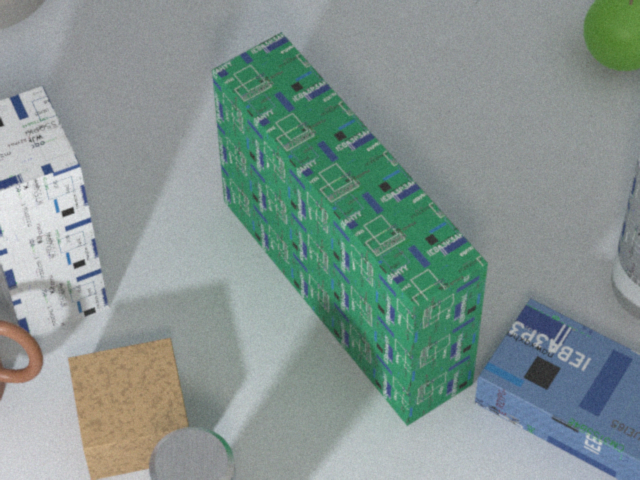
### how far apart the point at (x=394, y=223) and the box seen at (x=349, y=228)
0.03 m

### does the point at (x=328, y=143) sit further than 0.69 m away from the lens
yep

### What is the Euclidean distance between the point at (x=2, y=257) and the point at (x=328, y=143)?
0.23 m

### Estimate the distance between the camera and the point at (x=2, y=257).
1.24 m

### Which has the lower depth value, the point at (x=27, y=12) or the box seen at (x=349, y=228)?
the box seen at (x=349, y=228)

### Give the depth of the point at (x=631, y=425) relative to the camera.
1.25 m

